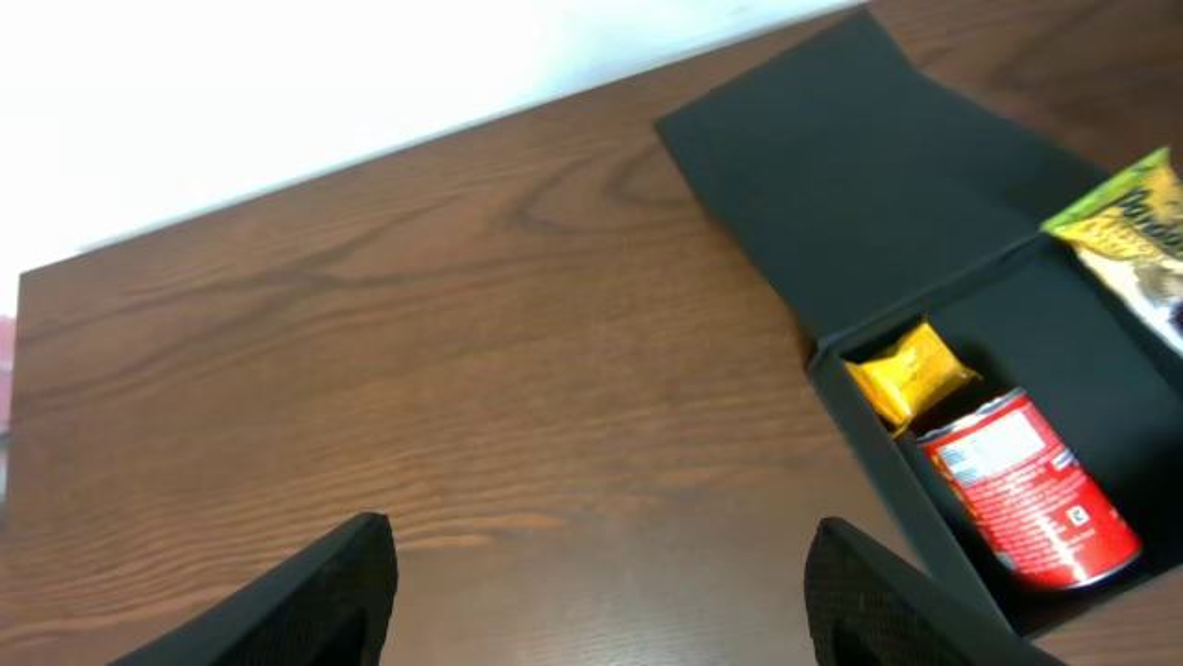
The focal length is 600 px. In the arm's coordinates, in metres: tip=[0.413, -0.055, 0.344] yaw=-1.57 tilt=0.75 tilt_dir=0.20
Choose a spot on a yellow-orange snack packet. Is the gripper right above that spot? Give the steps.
Yellow-orange snack packet: pixel (917, 372)
Spot straight below the gripper: (681, 514)
Offset right in the picture ≈ 0.158 m
Offset up in the picture ≈ 0.091 m
Picture right, in the arm's axes = (cos(yaw), sin(yaw)) = (cos(-1.57), sin(-1.57)) = (0.001, -1.000)
Picture up, in the arm's axes = (-sin(yaw), cos(yaw)) = (1.000, 0.001)
Move = offset right * picture right + offset up * picture up = 0.158 * (0.001, -1.000) + 0.091 * (1.000, 0.001) = (0.091, -0.158) m
New position = tip + move = (0.413, -0.055) + (0.091, -0.158) = (0.504, -0.213) m
Distance to move = sqrt(0.091^2 + (-0.158)^2) = 0.182 m
Lined up (within 0.02 m)? 0.182 >= 0.02, so no
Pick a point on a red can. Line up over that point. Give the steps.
Red can: pixel (1061, 539)
Spot straight below the gripper: (681, 514)
Offset right in the picture ≈ 0.207 m
Offset up in the picture ≈ -0.010 m
Picture right, in the arm's axes = (cos(yaw), sin(yaw)) = (cos(-1.57), sin(-1.57)) = (0.001, -1.000)
Picture up, in the arm's axes = (-sin(yaw), cos(yaw)) = (1.000, 0.001)
Move = offset right * picture right + offset up * picture up = 0.207 * (0.001, -1.000) + (-0.010) * (1.000, 0.001) = (-0.010, -0.207) m
New position = tip + move = (0.413, -0.055) + (-0.010, -0.207) = (0.403, -0.262) m
Distance to move = sqrt((-0.010)^2 + (-0.207)^2) = 0.207 m
Lined up before moving (within 0.02 m)? 0.207 >= 0.02, so no
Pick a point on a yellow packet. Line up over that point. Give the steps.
Yellow packet: pixel (1119, 224)
Spot straight below the gripper: (681, 514)
Offset right in the picture ≈ 0.238 m
Offset up in the picture ≈ 0.149 m
Picture right, in the arm's axes = (cos(yaw), sin(yaw)) = (cos(-1.57), sin(-1.57)) = (0.001, -1.000)
Picture up, in the arm's axes = (-sin(yaw), cos(yaw)) = (1.000, 0.001)
Move = offset right * picture right + offset up * picture up = 0.238 * (0.001, -1.000) + 0.149 * (1.000, 0.001) = (0.149, -0.238) m
New position = tip + move = (0.413, -0.055) + (0.149, -0.238) = (0.562, -0.293) m
Distance to move = sqrt(0.149^2 + (-0.238)^2) = 0.281 m
Lined up before moving (within 0.02 m)? 0.281 >= 0.02, so no
